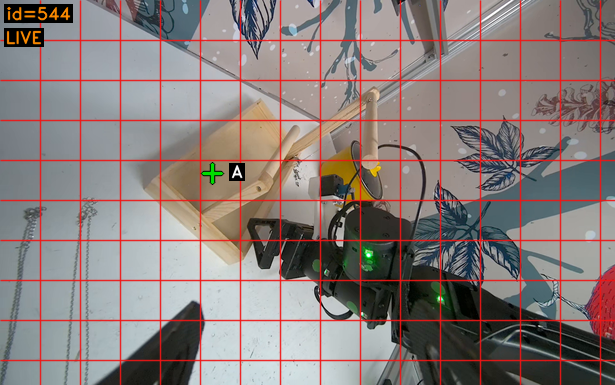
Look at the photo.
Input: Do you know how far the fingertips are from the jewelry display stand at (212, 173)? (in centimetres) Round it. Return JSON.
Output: {"result_cm": 32}
